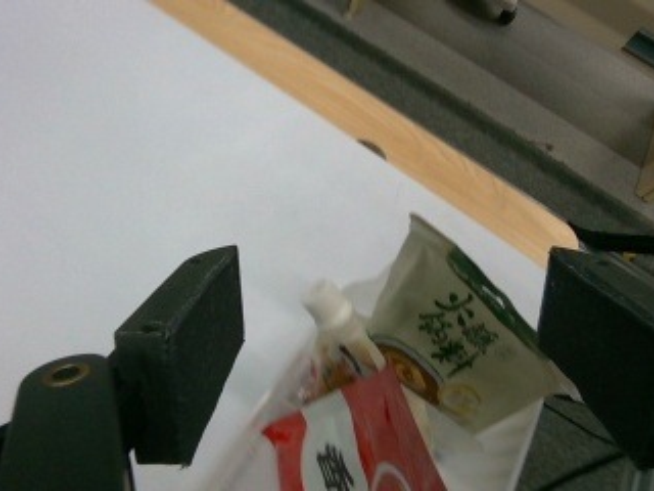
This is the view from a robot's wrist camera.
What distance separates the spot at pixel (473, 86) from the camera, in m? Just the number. 1.464
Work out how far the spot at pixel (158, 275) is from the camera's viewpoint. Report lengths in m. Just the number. 0.353
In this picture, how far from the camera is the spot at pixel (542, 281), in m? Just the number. 0.418
